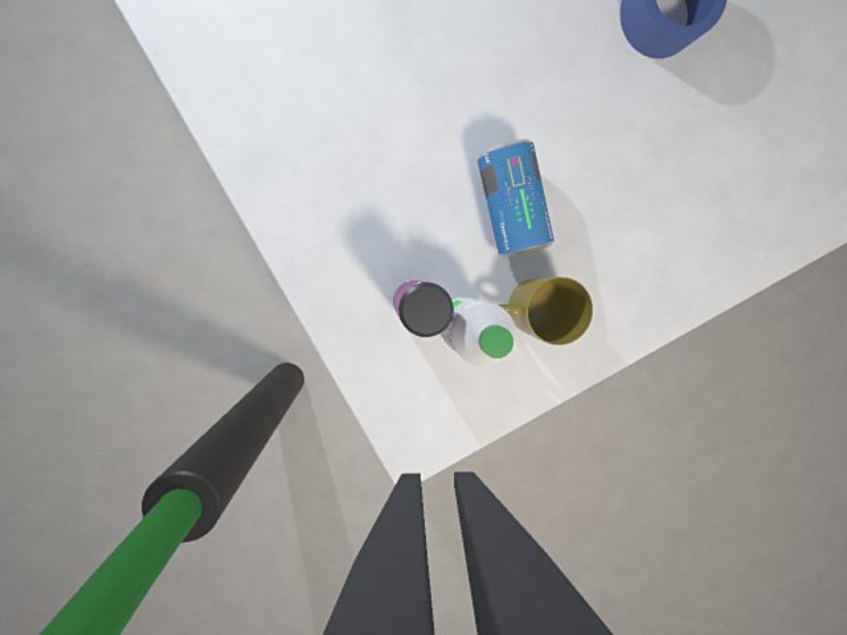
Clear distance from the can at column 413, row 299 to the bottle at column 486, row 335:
9 millimeters
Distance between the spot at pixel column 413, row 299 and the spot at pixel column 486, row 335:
75 millimeters
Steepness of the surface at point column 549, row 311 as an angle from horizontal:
0°
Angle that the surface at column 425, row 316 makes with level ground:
0°
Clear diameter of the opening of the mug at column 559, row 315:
75 millimeters
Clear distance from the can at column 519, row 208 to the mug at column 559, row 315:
34 millimeters
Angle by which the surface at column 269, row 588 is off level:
0°
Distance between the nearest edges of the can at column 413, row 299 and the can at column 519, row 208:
87 millimeters
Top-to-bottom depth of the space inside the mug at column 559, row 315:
69 millimeters
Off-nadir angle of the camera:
9°
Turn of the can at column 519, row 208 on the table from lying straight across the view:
76°
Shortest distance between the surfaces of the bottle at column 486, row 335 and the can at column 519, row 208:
58 millimeters
